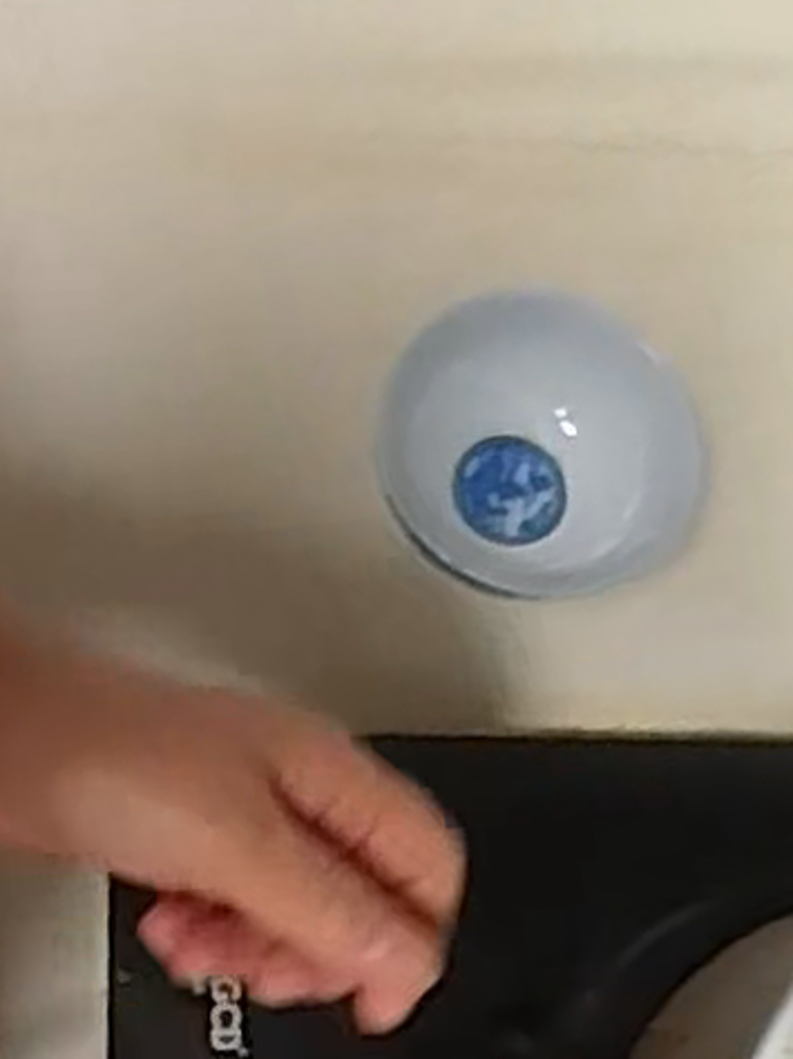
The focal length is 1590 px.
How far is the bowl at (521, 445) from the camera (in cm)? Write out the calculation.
Endpoints: (375, 445), (706, 445)
Actual span ~ 13.0 cm
Span in pixels = 706 - 375 = 331 px
Distance = focal length * actual span / span in pixels = 1590 * 13.0 / 331 = 62.4 cm
